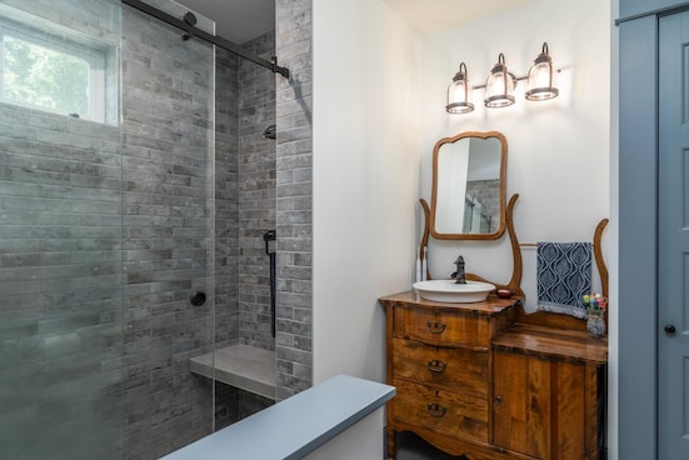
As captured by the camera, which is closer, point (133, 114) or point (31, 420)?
point (31, 420)

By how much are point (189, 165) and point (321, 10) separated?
1.16 meters

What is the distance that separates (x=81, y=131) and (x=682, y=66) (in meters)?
2.56

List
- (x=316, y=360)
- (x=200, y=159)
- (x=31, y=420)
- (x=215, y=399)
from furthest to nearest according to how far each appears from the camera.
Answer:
(x=215, y=399) > (x=200, y=159) > (x=316, y=360) > (x=31, y=420)

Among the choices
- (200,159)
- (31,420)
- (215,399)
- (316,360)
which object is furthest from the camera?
(215,399)

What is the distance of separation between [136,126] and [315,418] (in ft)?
6.80

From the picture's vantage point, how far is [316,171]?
2052 millimetres

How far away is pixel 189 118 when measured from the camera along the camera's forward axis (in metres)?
2.41

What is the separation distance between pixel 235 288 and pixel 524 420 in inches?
85.5

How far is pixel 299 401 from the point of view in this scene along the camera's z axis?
37.0 inches

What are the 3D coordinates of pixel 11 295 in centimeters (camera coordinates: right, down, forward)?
(-126, 25, 156)

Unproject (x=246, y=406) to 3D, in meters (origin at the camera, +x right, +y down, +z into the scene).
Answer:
(-0.72, 1.32, 2.97)

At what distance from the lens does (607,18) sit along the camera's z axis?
2.23 metres

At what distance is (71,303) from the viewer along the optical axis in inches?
67.3

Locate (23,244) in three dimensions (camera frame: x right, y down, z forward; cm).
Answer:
(-124, 6, 159)

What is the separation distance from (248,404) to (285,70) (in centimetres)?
235

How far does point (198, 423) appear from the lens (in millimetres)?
2455

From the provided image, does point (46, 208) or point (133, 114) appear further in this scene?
point (133, 114)

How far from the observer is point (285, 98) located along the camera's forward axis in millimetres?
2150

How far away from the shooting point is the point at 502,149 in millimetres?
2563

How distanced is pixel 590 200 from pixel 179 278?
2.47 meters

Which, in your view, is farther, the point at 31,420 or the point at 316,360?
the point at 316,360

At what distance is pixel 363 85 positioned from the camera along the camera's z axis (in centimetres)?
238
